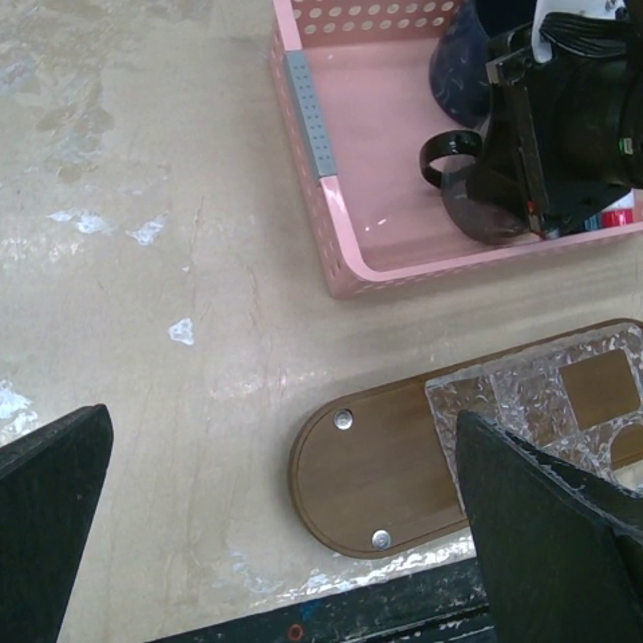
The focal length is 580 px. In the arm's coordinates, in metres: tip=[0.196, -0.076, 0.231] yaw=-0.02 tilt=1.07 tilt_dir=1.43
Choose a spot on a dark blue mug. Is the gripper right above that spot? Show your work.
Dark blue mug: at (466, 63)
Spot straight below the gripper: (218, 439)
Offset right in the picture ≈ 0.154 m
Offset up in the picture ≈ 0.254 m
Picture right, in the arm's axes = (cos(yaw), sin(yaw)) = (cos(-0.02), sin(-0.02)) = (1.000, -0.020)
Picture up, in the arm's axes = (-sin(yaw), cos(yaw)) = (0.020, 1.000)
Move = offset right · picture right + offset up · picture up = 0.154 · (1.000, -0.020) + 0.254 · (0.020, 1.000) = (0.159, 0.251) m
Target = tip + move = (0.196, -0.076) + (0.159, 0.251) = (0.355, 0.175) m
Distance to move = √(0.159² + 0.251²) = 0.297 m
Lined up (within 0.02 m)? 0.297 ≥ 0.02, so no
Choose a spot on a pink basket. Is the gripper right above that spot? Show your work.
Pink basket: at (351, 46)
Spot straight below the gripper: (218, 439)
Offset right in the picture ≈ 0.087 m
Offset up in the picture ≈ 0.295 m
Picture right, in the arm's axes = (cos(yaw), sin(yaw)) = (cos(-0.02), sin(-0.02)) = (1.000, -0.020)
Picture up, in the arm's axes = (-sin(yaw), cos(yaw)) = (0.020, 1.000)
Move = offset right · picture right + offset up · picture up = 0.087 · (1.000, -0.020) + 0.295 · (0.020, 1.000) = (0.093, 0.293) m
Target = tip + move = (0.196, -0.076) + (0.093, 0.293) = (0.289, 0.217) m
Distance to move = √(0.093² + 0.293²) = 0.307 m
Lined up (within 0.02 m)? 0.307 ≥ 0.02, so no
